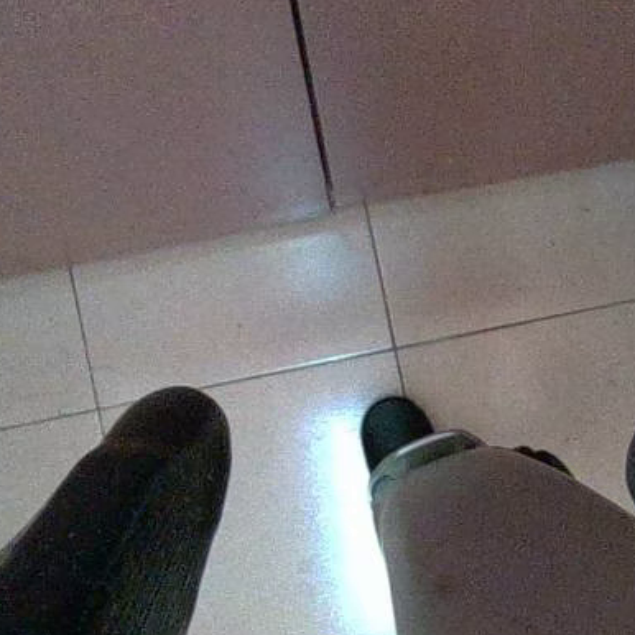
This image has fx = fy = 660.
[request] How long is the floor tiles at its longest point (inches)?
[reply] 10.8 inches.
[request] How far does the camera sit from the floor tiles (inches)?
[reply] 24.1 inches.
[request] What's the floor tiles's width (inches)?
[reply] 4.8 inches.
